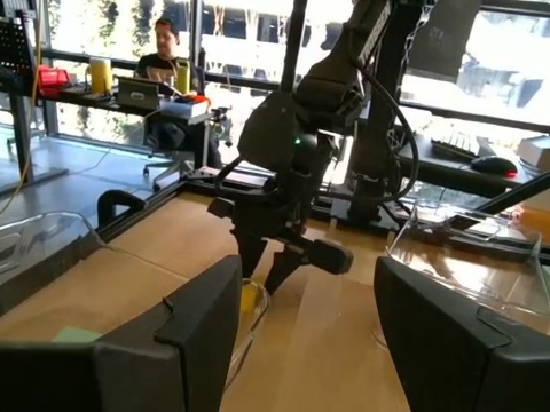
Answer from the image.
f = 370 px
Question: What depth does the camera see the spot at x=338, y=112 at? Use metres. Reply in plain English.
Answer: The range from the camera to the spot at x=338, y=112 is 0.408 m.

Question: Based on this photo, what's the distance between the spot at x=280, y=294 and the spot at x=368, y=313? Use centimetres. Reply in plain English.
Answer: Between the spot at x=280, y=294 and the spot at x=368, y=313, the distance is 11.6 cm.

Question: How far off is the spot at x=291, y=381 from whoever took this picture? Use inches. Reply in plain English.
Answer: From the viewpoint of this photo, the spot at x=291, y=381 is 14.0 in away.

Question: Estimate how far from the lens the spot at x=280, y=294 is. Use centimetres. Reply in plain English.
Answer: Looking through the camera, the spot at x=280, y=294 is about 48.7 cm away.

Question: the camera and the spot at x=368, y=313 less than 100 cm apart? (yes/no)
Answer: Yes

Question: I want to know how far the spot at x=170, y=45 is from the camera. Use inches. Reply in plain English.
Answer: The spot at x=170, y=45 appears at a camera distance of 110.1 in.

